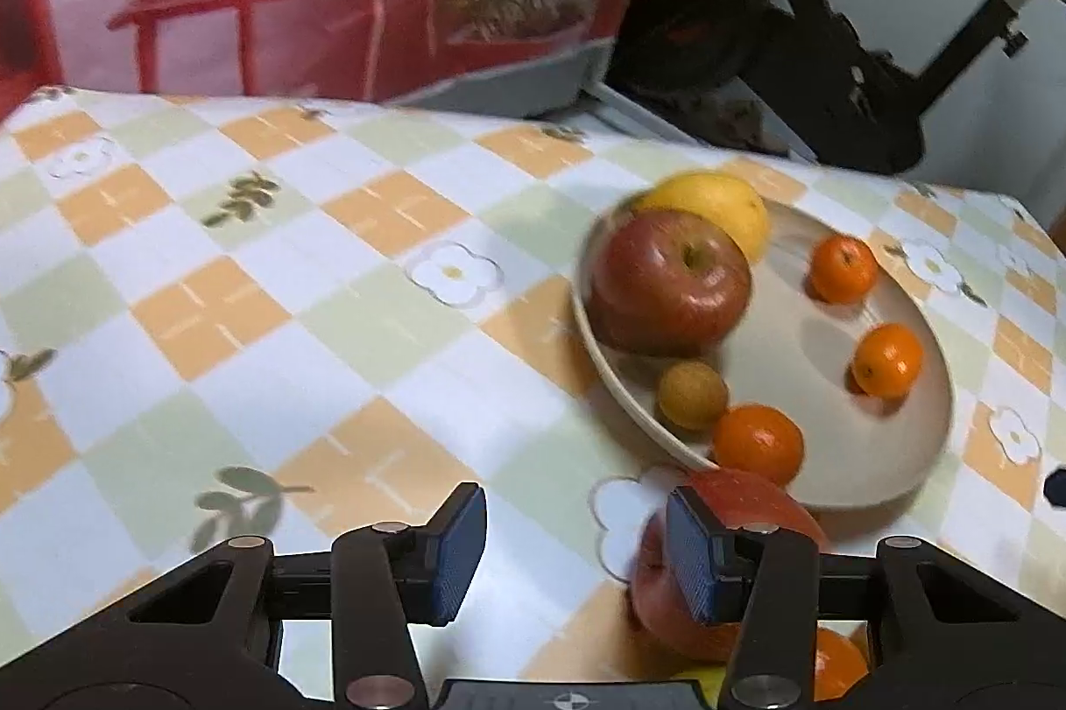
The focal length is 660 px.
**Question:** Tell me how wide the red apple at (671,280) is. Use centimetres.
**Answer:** 6.5 cm.

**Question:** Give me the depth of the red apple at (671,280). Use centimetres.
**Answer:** 24.5 cm.

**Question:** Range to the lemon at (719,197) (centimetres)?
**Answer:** 28.8 cm.

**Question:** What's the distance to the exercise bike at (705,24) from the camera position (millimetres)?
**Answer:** 1189 mm.

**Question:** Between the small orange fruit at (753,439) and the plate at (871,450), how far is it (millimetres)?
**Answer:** 84 mm.

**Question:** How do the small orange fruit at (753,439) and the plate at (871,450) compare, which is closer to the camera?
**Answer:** The small orange fruit.

